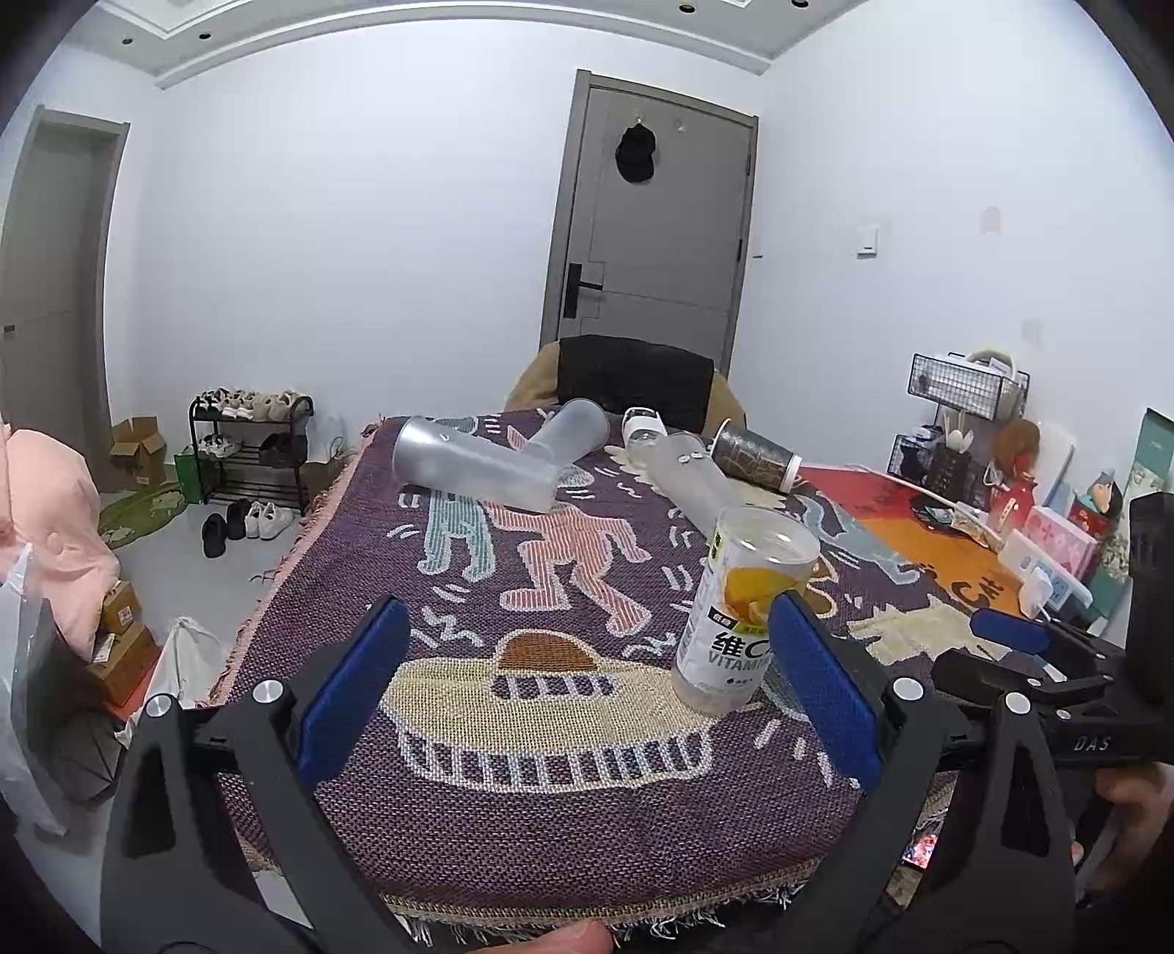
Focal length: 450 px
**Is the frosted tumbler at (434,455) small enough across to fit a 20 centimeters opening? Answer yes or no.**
Yes.

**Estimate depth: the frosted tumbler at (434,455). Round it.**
The frosted tumbler at (434,455) sits about 49 centimeters away.

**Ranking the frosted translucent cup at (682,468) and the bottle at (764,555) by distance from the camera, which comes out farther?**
My answer is the frosted translucent cup.

